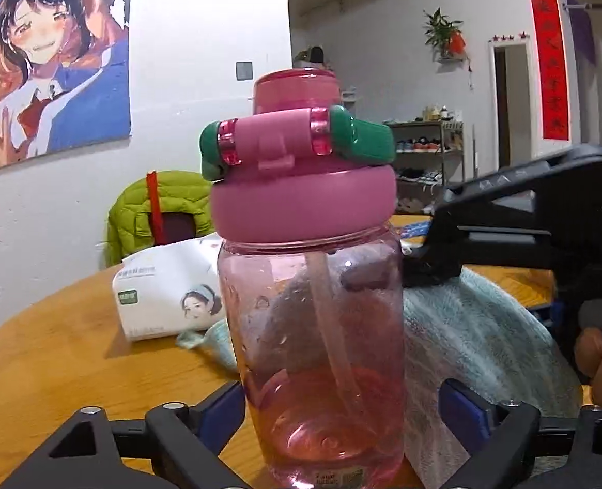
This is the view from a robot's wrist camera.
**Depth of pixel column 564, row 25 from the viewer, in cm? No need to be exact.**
190 centimeters.

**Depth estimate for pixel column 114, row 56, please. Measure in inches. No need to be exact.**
53 inches.

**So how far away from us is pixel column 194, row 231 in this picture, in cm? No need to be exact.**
146 centimeters.

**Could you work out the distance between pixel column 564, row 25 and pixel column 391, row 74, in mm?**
1603 millimeters.

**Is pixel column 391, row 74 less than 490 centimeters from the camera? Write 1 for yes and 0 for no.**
1

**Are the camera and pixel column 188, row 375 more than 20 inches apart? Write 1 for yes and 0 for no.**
0

